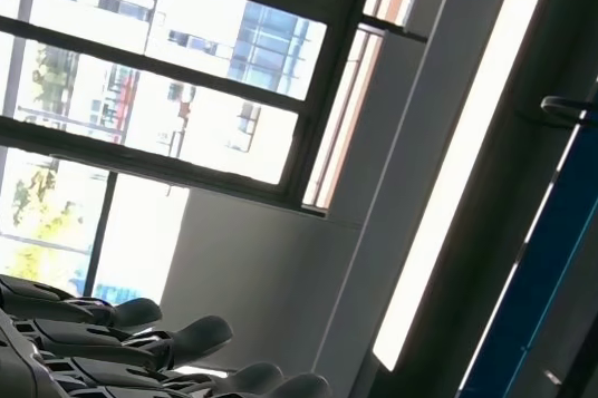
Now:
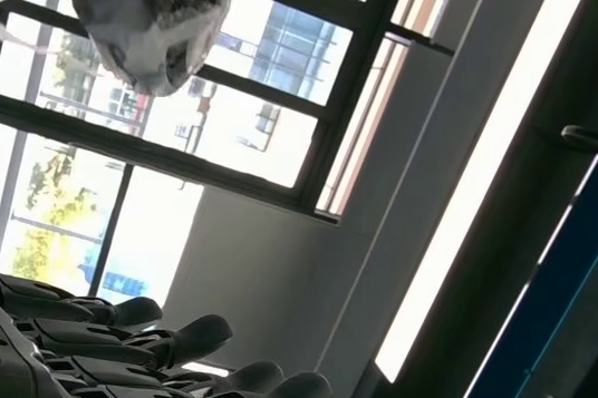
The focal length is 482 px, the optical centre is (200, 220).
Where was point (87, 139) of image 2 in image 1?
[69, 150]
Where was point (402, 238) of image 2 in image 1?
[390, 226]
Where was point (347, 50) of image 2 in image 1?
[322, 45]
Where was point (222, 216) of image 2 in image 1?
[210, 218]
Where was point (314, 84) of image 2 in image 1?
[291, 82]
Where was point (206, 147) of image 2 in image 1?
[189, 151]
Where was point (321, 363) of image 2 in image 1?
[320, 358]
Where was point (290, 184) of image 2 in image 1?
[275, 181]
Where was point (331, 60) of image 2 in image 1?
[307, 57]
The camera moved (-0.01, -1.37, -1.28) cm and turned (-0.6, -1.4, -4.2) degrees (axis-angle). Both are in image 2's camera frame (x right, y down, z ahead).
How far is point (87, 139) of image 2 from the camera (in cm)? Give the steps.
In image 1: (69, 150)
Lens distortion: small
Corrected for the turn = (69, 150) rotated by (0.6, 1.4, 4.2) degrees = (87, 136)
Shift in y = 136 − 139 = -3 px, too small to triangulate
Depth ≈ 281.9 cm
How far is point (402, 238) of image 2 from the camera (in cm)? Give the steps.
In image 1: (390, 226)
Lens distortion: small
Corrected for the turn = (390, 226) rotated by (0.6, 1.4, 4.2) degrees = (403, 235)
Shift in y = 235 − 238 = -3 px, too small to triangulate
Depth ≈ 292.6 cm
